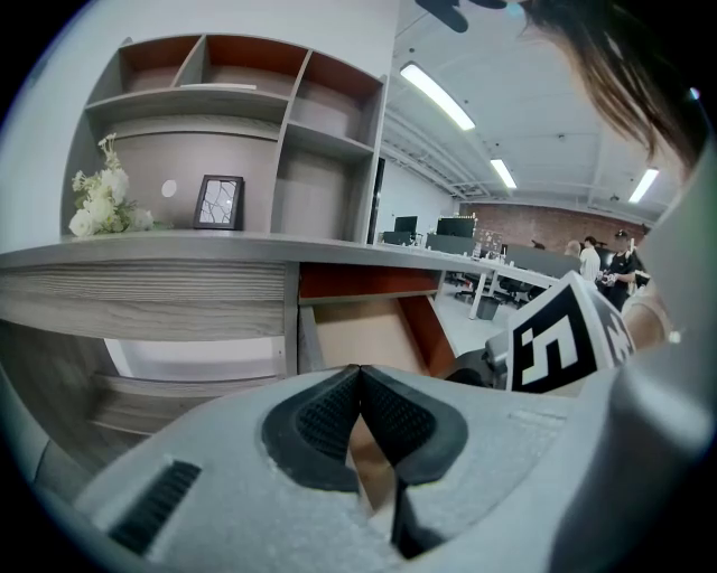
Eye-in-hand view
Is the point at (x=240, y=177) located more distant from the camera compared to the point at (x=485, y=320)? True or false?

false

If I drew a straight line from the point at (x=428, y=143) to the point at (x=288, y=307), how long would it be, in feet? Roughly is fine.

roughly 12 ft

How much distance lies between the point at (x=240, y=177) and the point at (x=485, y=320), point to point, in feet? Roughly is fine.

roughly 9 ft

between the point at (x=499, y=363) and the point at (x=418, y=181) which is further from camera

the point at (x=418, y=181)

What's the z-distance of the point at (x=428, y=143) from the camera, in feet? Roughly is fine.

roughly 8 ft

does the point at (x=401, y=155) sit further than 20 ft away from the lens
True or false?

false

